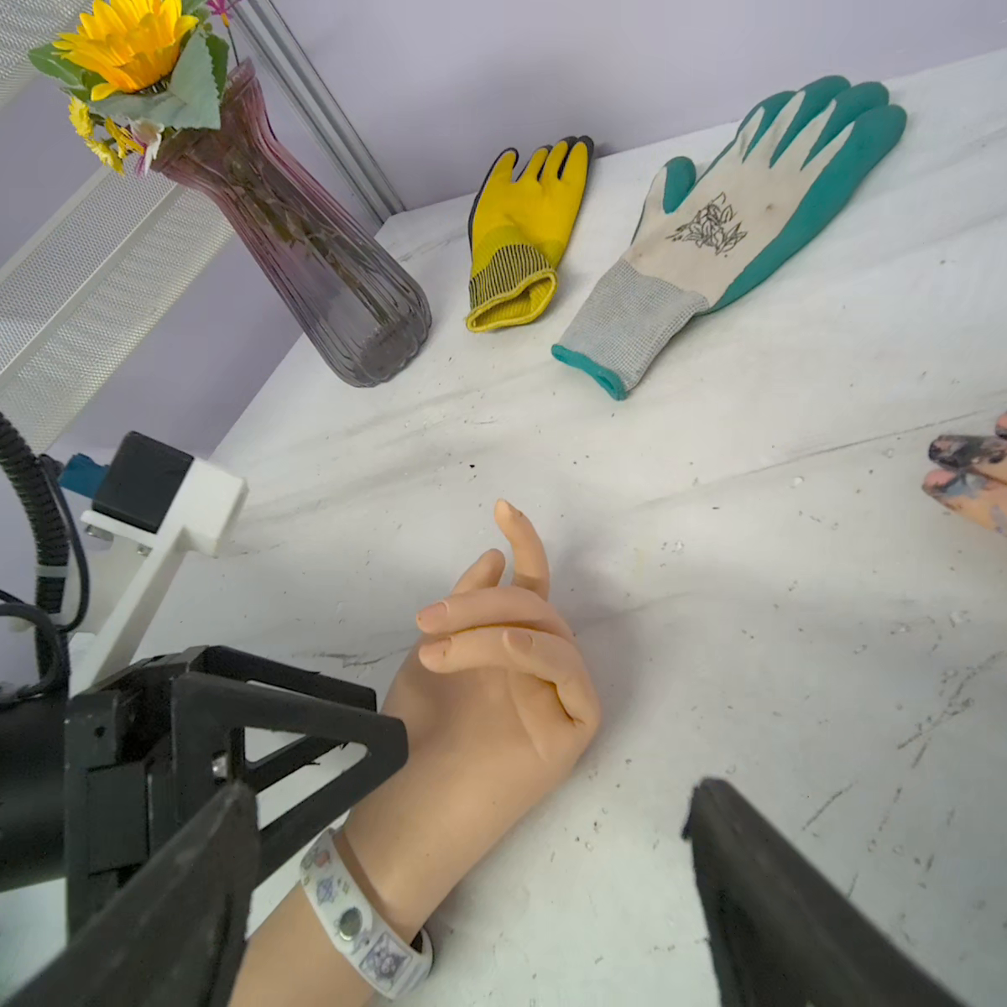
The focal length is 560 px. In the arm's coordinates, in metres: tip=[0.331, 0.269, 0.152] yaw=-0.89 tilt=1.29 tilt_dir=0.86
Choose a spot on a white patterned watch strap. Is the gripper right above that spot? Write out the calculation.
White patterned watch strap: pixel (389, 962)
Going straight down, the gripper lands at: (694, 940)
Error right in the image ≈ -0.095 m
Error up in the image ≈ -0.003 m
Image right, in the arm's axes = (cos(yaw), sin(yaw)) = (cos(-0.89), sin(-0.89)) = (0.629, -0.777)
Image up, in the arm's axes = (-sin(yaw), cos(yaw)) = (0.777, 0.629)
Move = error right × image right + error up × image up = -0.095 × (0.629, -0.777) + (-0.003) × (0.777, 0.629) = (-0.062, 0.072) m
Target = tip + move = (0.331, 0.269) + (-0.062, 0.072) = (0.269, 0.341) m
Distance to move = √((-0.062)² + 0.072²) = 0.095 m
Lined up (within 0.02 m)? 0.095 ≥ 0.02, so no
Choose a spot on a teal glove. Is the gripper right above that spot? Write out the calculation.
Teal glove: pixel (720, 232)
Going straight down, the gripper lands at: (694, 940)
Error right in the image ≈ 0.106 m
Error up in the image ≈ 0.303 m
Image right, in the arm's axes = (cos(yaw), sin(yaw)) = (cos(-0.89), sin(-0.89)) = (0.629, -0.777)
Image up, in the arm's axes = (-sin(yaw), cos(yaw)) = (0.777, 0.629)
Move = error right × image right + error up × image up = 0.106 × (0.629, -0.777) + 0.303 × (0.777, 0.629) = (0.302, 0.108) m
Target = tip + move = (0.331, 0.269) + (0.302, 0.108) = (0.633, 0.377) m
Distance to move = √(0.302² + 0.108²) = 0.321 m
Lined up (within 0.02 m)? 0.321 ≥ 0.02, so no
